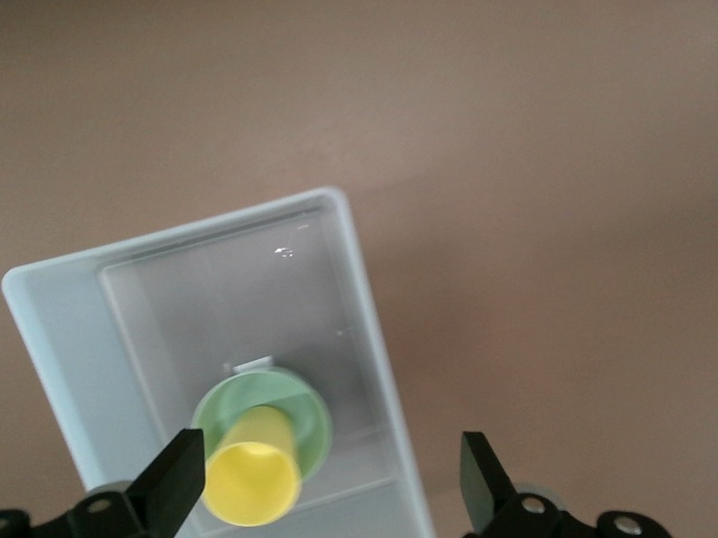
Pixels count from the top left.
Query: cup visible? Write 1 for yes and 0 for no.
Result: 1
